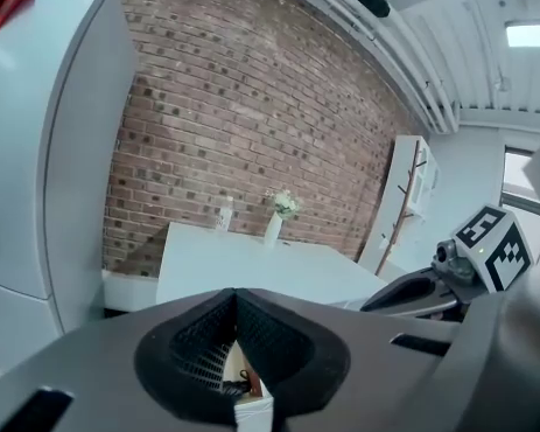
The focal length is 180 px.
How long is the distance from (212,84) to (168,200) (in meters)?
0.65

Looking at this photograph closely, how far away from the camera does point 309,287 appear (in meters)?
0.72

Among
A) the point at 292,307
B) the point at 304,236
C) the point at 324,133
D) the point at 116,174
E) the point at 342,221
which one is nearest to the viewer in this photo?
the point at 292,307

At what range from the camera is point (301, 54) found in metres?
0.90

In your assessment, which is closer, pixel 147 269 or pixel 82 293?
pixel 82 293

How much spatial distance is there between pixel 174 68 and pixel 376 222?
2.02 metres

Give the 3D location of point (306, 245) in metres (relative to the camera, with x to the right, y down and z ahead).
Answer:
(0.257, 0.210, 1.262)

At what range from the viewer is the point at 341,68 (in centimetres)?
107.8

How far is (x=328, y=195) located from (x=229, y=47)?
117.1cm

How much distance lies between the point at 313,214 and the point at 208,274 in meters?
0.94

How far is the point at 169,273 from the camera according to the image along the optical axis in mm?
470

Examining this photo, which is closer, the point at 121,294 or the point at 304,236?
the point at 121,294

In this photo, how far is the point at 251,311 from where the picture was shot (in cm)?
8.5

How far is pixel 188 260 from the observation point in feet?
1.90

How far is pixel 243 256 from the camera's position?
2.586 feet

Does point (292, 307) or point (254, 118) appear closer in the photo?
point (292, 307)

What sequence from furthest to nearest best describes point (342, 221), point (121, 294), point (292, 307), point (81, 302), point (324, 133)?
point (342, 221) → point (324, 133) → point (121, 294) → point (81, 302) → point (292, 307)

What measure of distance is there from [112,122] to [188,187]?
0.47 metres

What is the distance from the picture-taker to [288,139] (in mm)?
1035

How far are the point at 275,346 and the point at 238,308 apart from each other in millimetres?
33

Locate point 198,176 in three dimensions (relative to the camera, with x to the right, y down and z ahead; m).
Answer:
(-0.365, -0.203, 0.845)

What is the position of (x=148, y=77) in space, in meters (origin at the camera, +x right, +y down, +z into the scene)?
(-0.551, -0.670, 0.566)

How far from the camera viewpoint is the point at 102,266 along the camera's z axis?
27.85 inches
